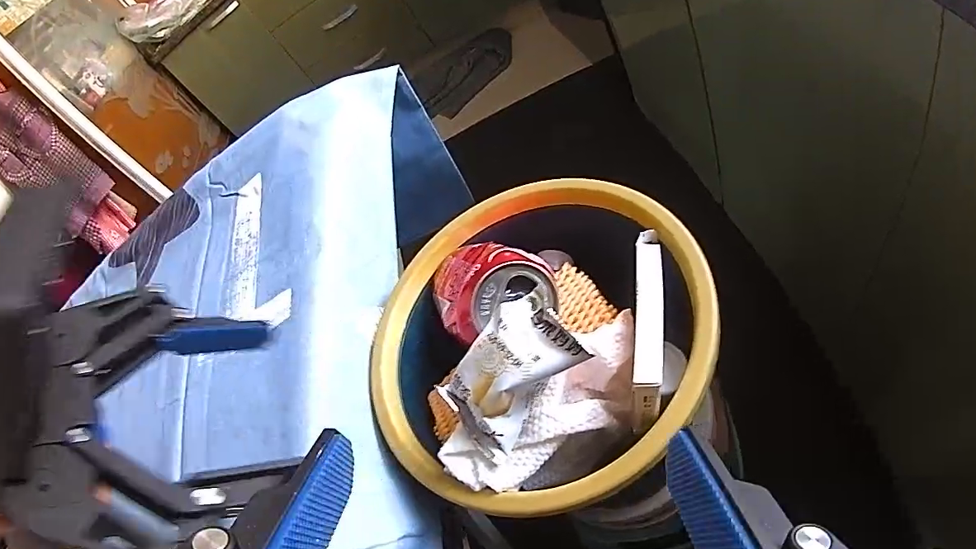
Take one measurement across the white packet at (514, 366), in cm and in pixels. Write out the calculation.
Physical size ≈ 7.8 cm
Edge pixels: (464, 426), (556, 318)
Size in pixels = √((556 − 464)² + (426 − 318)²) = 142 px
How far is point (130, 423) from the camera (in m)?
0.39
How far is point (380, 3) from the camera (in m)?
1.54
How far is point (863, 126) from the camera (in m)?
0.36
